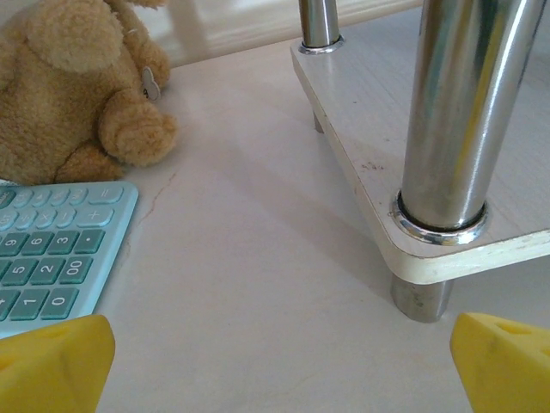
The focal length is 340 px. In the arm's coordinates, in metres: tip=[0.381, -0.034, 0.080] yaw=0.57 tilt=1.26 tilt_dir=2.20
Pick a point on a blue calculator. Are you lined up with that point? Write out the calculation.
Blue calculator: pixel (62, 230)
Going straight down, the gripper lands at: (310, 405)
Error right in the picture ≈ -0.155 m
Error up in the picture ≈ 0.107 m
Picture right, in the arm's axes = (cos(yaw), sin(yaw)) = (cos(0.57), sin(0.57)) = (0.842, 0.540)
Picture up, in the arm's axes = (-sin(yaw), cos(yaw)) = (-0.540, 0.842)
Move = error right · picture right + error up · picture up = -0.155 · (0.842, 0.540) + 0.107 · (-0.540, 0.842) = (-0.188, 0.006) m
Target = tip + move = (0.381, -0.034) + (-0.188, 0.006) = (0.193, -0.028) m
Distance to move = √((-0.188)² + 0.006²) = 0.188 m
Lined up (within 0.02 m)? 0.188 ≥ 0.02, so no
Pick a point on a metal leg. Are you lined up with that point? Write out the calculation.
Metal leg: pixel (423, 303)
Going straight down, the gripper lands at: (310, 405)
Error right in the picture ≈ 0.052 m
Error up in the picture ≈ 0.032 m
Picture right, in the arm's axes = (cos(yaw), sin(yaw)) = (cos(0.57), sin(0.57)) = (0.842, 0.540)
Picture up, in the arm's axes = (-sin(yaw), cos(yaw)) = (-0.540, 0.842)
Move = error right · picture right + error up · picture up = 0.052 · (0.842, 0.540) + 0.032 · (-0.540, 0.842) = (0.027, 0.055) m
Target = tip + move = (0.381, -0.034) + (0.027, 0.055) = (0.408, 0.021) m
Distance to move = √(0.027² + 0.055²) = 0.061 m
Lined up (within 0.02 m)? 0.061 ≥ 0.02, so no
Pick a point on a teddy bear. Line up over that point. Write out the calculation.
Teddy bear: pixel (84, 72)
Going straight down, the gripper lands at: (310, 405)
Error right in the picture ≈ -0.138 m
Error up in the picture ≈ 0.196 m
Picture right, in the arm's axes = (cos(yaw), sin(yaw)) = (cos(0.57), sin(0.57)) = (0.842, 0.540)
Picture up, in the arm's axes = (-sin(yaw), cos(yaw)) = (-0.540, 0.842)
Move = error right · picture right + error up · picture up = -0.138 · (0.842, 0.540) + 0.196 · (-0.540, 0.842) = (-0.222, 0.091) m
Target = tip + move = (0.381, -0.034) + (-0.222, 0.091) = (0.159, 0.057) m
Distance to move = √((-0.222)² + 0.091²) = 0.240 m
Lined up already (within 0.02 m)? 0.240 ≥ 0.02, so no
